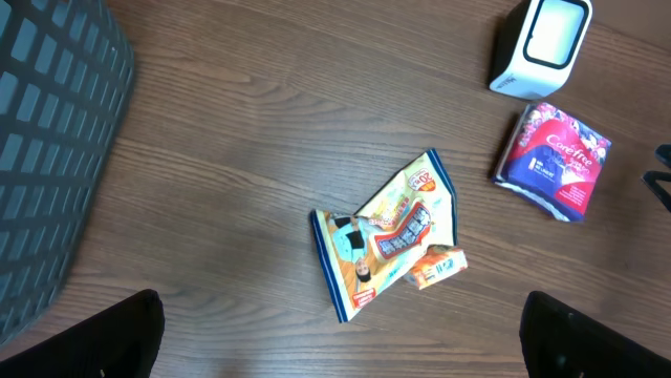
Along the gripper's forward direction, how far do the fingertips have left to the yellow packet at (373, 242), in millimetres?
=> about 278mm
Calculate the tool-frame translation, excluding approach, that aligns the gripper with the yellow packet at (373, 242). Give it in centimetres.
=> 4.5cm right, then 17.0cm down
